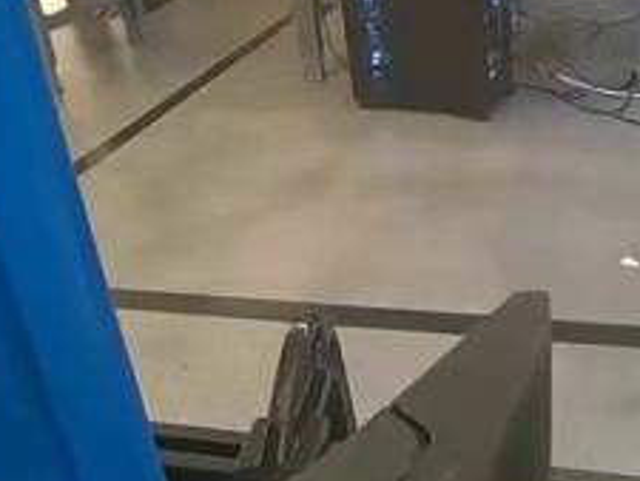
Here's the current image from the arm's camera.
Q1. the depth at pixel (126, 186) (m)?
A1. 2.767 meters

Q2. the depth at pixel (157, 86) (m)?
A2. 3.482 meters

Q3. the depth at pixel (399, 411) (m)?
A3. 0.077 meters

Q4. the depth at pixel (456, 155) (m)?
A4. 2.645 meters

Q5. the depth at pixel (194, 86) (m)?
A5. 3.447 meters

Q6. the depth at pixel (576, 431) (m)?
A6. 1.585 meters

